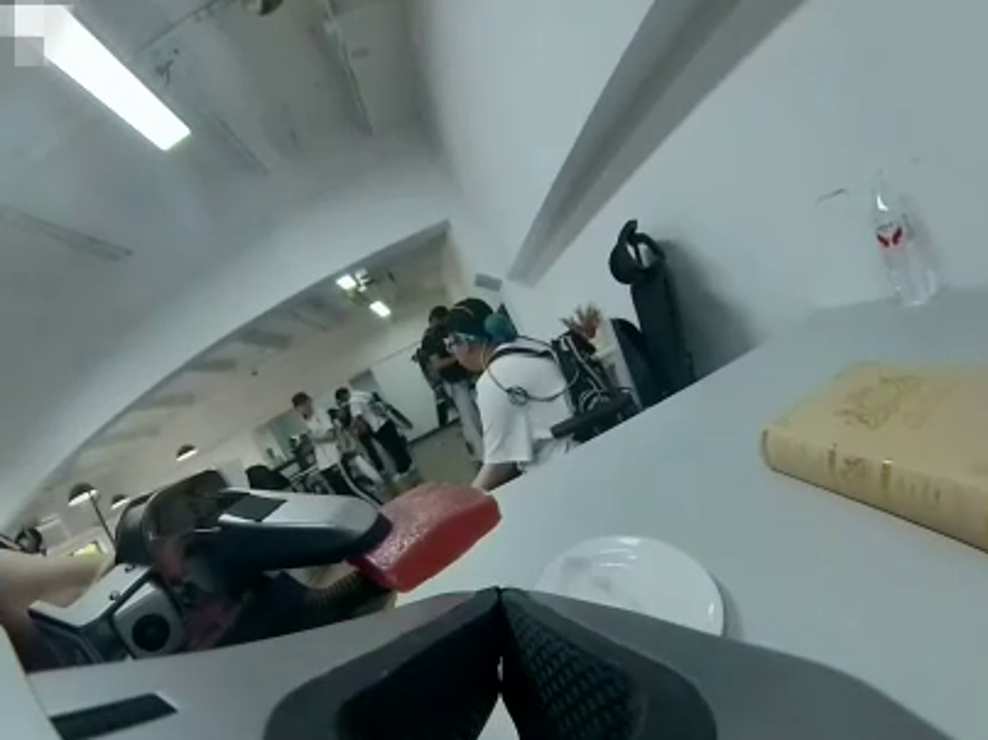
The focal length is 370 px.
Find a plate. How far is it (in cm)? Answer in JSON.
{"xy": [636, 586], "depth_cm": 25.9}
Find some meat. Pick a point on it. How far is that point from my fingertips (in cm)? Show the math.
Where the fingertips would meet: at (484, 589), depth ≈ 10.7 cm
Meat: at (427, 532), depth ≈ 14.5 cm
Forward = object depth - fingertip depth = 14.5 - 10.7 = 3.8 cm
Right of the fingertips ≈ -2.5 cm
Down from the fingertips ≈ -0.5 cm
Straight-line distance = sqrt(forward^2 + right^2 + down^2) = sqrt(3.8^2 + (-2.5)^2 + (-0.5)^2) = 4.6 cm
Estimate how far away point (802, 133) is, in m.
0.51
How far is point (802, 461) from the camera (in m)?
0.26
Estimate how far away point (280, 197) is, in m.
2.42
